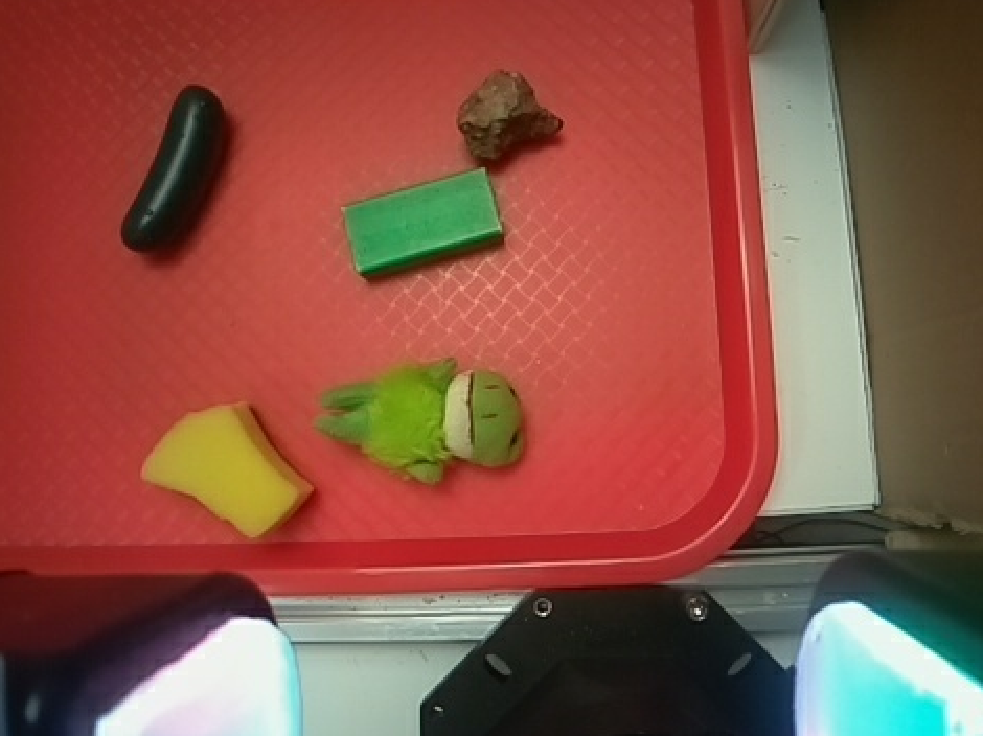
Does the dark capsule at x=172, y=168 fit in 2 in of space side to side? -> yes
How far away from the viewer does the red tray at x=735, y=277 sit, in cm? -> 28.5 cm from the camera.
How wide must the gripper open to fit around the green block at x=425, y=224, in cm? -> Looks like 3.1 cm.
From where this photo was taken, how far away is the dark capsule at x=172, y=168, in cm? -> The dark capsule at x=172, y=168 sits about 28.2 cm away.
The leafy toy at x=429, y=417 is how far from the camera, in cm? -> Somewhere near 26.0 cm.
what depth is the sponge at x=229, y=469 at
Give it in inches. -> Around 10.6 in.
